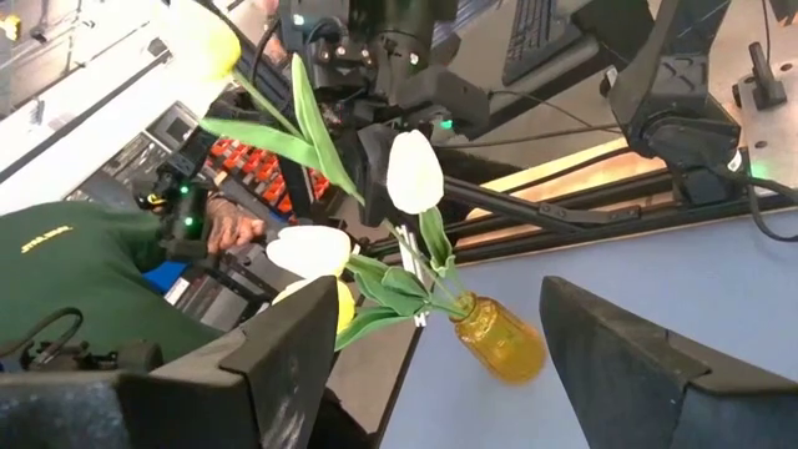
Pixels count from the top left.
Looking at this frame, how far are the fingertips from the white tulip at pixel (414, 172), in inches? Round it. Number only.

5

